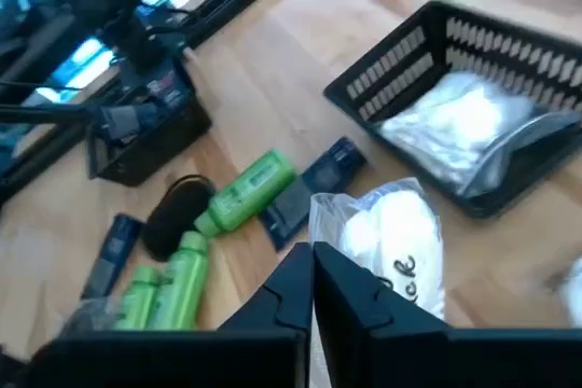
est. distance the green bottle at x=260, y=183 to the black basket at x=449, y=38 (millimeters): 188
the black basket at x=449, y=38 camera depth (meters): 0.27
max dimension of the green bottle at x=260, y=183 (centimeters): 10
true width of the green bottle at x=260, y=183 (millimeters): 35
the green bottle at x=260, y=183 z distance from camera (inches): 12
